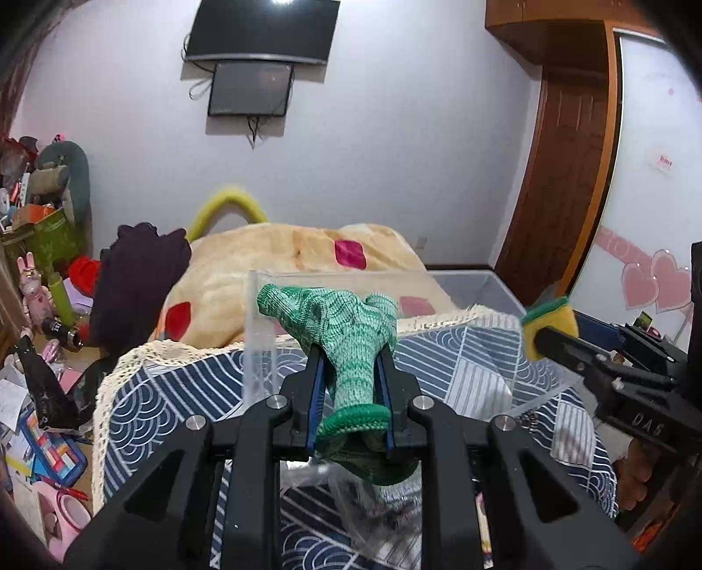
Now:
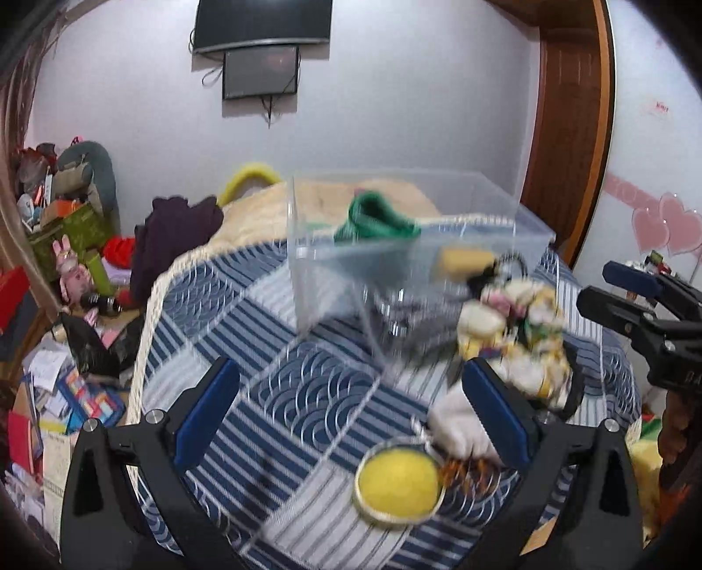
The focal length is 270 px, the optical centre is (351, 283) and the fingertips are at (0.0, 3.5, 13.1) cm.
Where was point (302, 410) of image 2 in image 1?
out of view
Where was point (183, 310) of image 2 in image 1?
[131, 448]
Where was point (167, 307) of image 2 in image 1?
[114, 437]
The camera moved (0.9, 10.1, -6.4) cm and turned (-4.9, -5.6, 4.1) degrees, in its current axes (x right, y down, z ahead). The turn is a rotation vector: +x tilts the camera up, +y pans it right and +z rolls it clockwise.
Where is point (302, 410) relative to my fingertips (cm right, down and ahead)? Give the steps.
Match in image 1: out of view, so can't triangulate
Depth by eye ≈ 16.9 cm
Right of the camera ≈ -3.3 cm
Down from the camera ≈ 8.7 cm
Offset = (right, down, depth) − fingertips = (-3.3, 8.7, 16.9) − (0.0, 3.5, 13.1) = (-3.3, 5.2, 3.8) cm
Would closing now pinch that exact spot? no
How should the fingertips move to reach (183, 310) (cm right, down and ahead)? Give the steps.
Match in image 1: (131, 448)
Lens distortion: too large to triangulate
Depth by eye ≈ 22.0 cm
Right of the camera ≈ -16.0 cm
Down from the camera ≈ 2.6 cm
Offset = (right, down, depth) − fingertips = (-16.0, 2.6, 22.0) − (0.0, 3.5, 13.1) = (-16.0, -0.9, 8.9) cm
Would closing now pinch that exact spot? no
